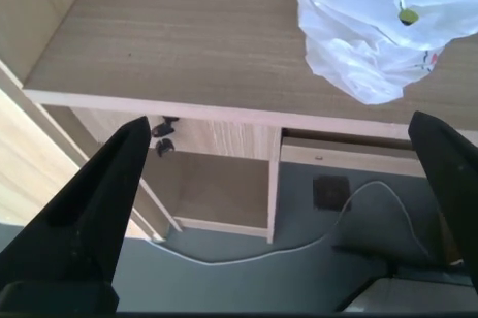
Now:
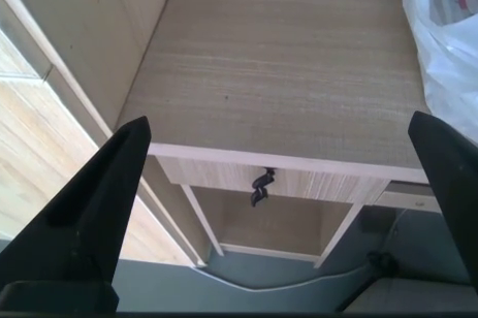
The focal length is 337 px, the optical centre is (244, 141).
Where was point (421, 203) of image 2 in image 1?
[320, 158]
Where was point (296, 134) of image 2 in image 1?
[186, 85]
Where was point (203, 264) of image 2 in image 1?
[161, 239]
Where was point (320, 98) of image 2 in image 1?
[214, 55]
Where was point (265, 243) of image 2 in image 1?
[217, 216]
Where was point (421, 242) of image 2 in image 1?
[372, 219]
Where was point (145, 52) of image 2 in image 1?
[65, 16]
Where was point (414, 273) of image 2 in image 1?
[363, 248]
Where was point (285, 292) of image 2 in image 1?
[238, 265]
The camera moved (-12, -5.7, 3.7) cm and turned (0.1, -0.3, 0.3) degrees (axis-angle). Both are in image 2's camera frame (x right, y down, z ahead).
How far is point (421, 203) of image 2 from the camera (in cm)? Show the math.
In image 1: (320, 158)
Lens distortion: small
Corrected for the turn = (320, 158) rotated by (-0.1, 0.3, -0.3) degrees = (322, 158)
Disparity in x = 322 - 421 = -99 px
Pixels from centre = 322 - 244 = 78 px
Depth = (focal length * move right - pixels from centre * move ahead) / disparity = (337 * (-12) - 78 * 3.7) / (-99) = (-4044 - 288.6) / (-99) = -4332.6 / (-99) = 43.8 cm
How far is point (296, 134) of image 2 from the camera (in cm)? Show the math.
In image 1: (186, 85)
Lens distortion: small
Corrected for the turn = (186, 85) rotated by (-0.1, 0.3, -0.3) degrees = (188, 86)
Disparity in x = 188 - 296 = -108 px
Pixels from centre = 188 - 244 = -56 px
Depth = (focal length * move right - pixels from centre * move ahead) / disparity = (337 * (-12) - (-56) * 3.7) / (-108) = (-4044 - (-207.2)) / (-108) = -3836.8 / (-108) = 35.5 cm
